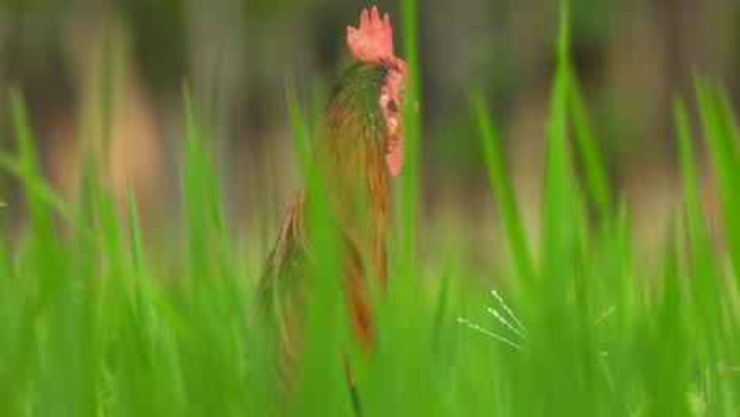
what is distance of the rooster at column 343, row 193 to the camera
1.8 metres or so.
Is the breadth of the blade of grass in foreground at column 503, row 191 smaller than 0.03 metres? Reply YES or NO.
YES.
